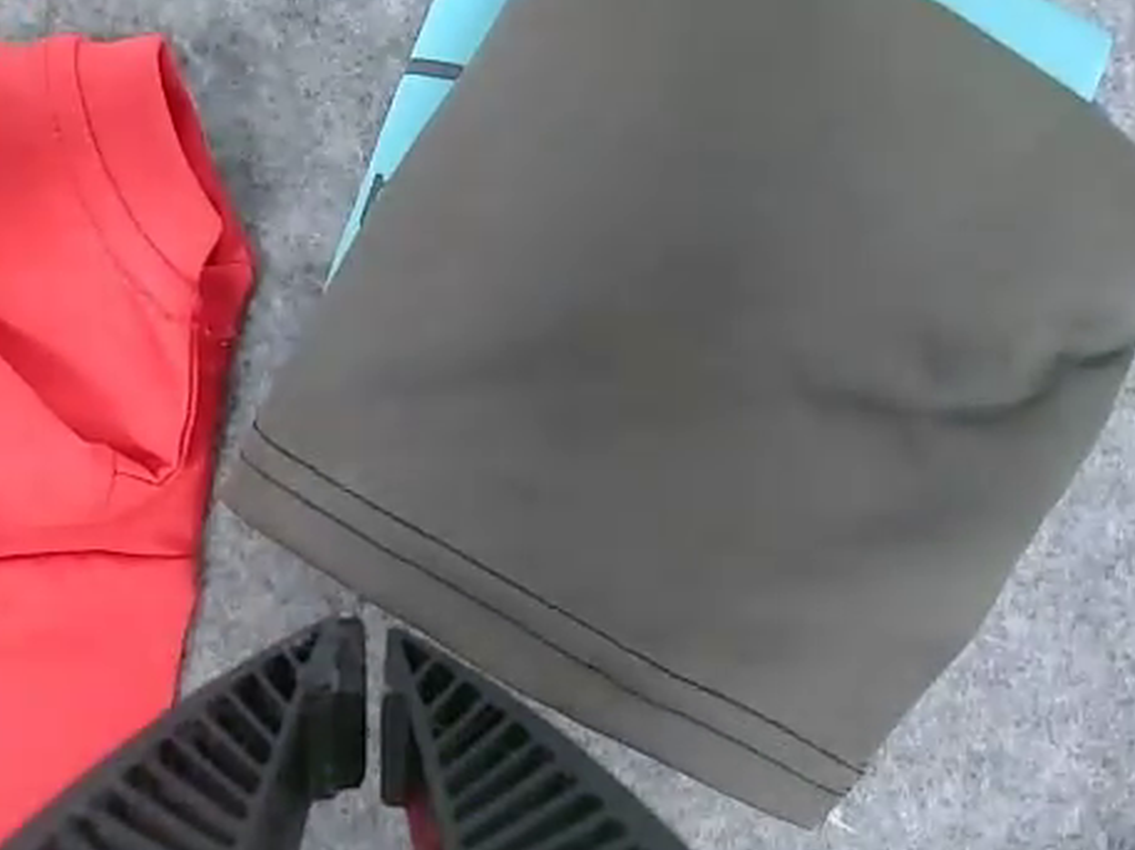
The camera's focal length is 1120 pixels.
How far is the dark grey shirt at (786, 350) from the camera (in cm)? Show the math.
Actual size ≈ 16.8 cm
Endpoints: (376, 152), (1067, 485)
Size in pixels = √((1067 − 376)² + (485 − 152)²) = 767 px
Distance = focal length × actual size ÷ size in pixels = 1120 × 16.8 ÷ 767 = 24.5 cm
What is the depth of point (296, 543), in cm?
24.1
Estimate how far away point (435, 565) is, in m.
0.238
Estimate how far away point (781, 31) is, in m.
0.238
